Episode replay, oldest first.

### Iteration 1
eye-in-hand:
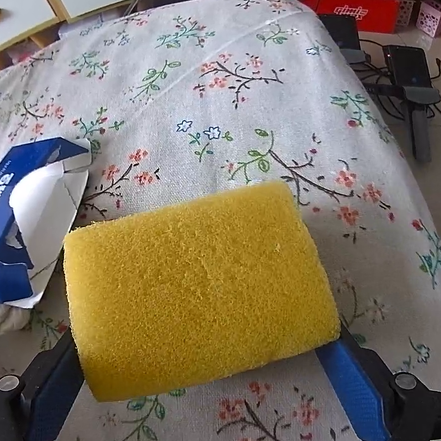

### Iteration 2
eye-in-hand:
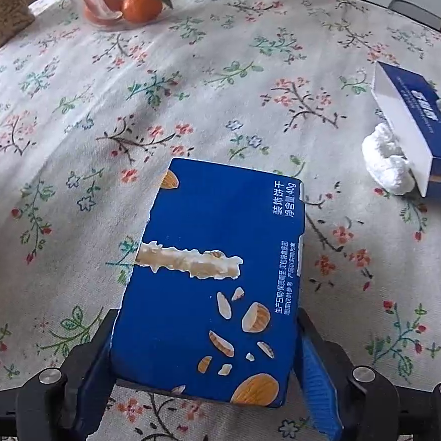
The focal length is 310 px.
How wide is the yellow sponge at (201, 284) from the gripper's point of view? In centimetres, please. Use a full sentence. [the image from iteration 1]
Width-wise, the yellow sponge at (201, 284) comes in at 5.8 centimeters.
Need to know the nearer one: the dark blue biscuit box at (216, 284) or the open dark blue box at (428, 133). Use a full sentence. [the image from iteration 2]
For the dark blue biscuit box at (216, 284) versus the open dark blue box at (428, 133), closer to the camera is the dark blue biscuit box.
